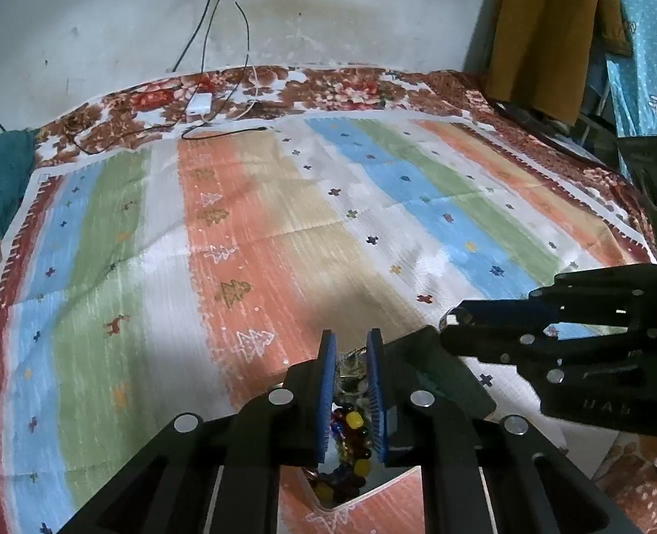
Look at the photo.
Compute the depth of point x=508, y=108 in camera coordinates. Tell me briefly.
From the lens, point x=508, y=108 is about 1012 mm away.

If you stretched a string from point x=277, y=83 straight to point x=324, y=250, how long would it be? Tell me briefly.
Straight-line distance, point x=277, y=83 to point x=324, y=250: 716 mm.

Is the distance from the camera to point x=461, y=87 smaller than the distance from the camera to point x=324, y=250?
No

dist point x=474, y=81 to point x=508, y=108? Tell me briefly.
The vector from point x=474, y=81 to point x=508, y=108 has a length of 191 mm.

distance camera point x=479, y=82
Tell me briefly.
Measured from the camera, point x=479, y=82 is 1039 mm away.

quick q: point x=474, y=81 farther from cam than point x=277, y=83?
Yes

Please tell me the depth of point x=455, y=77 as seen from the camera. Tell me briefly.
The range from the camera to point x=455, y=77 is 1027 mm.

